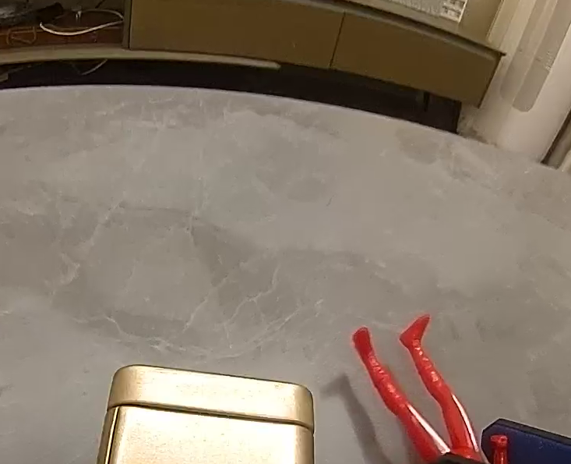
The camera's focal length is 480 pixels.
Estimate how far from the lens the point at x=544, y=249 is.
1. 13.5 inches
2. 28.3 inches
1.
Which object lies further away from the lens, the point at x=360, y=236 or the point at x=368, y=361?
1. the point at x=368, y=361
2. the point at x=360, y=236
2.
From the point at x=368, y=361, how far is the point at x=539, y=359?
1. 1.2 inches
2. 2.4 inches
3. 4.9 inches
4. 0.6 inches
3.
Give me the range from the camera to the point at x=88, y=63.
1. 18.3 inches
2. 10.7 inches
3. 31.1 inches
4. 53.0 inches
4.
